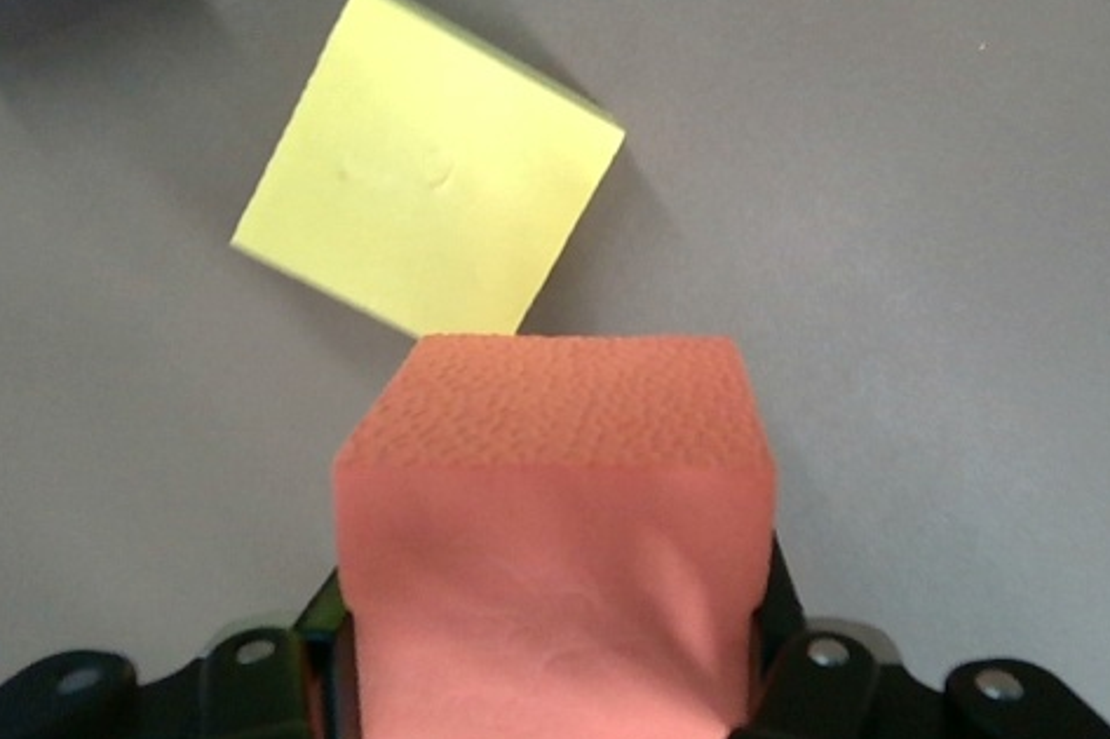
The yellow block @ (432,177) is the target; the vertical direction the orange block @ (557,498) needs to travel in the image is up.
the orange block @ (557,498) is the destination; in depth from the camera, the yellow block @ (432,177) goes closer
